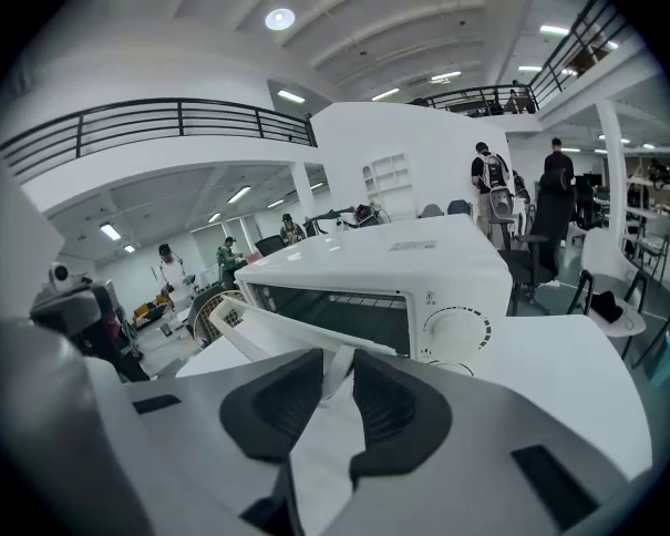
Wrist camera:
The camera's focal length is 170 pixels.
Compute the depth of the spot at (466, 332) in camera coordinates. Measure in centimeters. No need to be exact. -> The camera is 10cm from the spot at (466, 332).
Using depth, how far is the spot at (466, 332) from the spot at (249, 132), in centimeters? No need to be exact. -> They're about 368cm apart.
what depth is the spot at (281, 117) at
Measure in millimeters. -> Somewhere near 2760mm.
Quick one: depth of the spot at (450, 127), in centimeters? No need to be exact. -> 196cm from the camera.
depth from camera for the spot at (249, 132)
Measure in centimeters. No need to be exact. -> Approximately 230cm.
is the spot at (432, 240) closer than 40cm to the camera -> yes
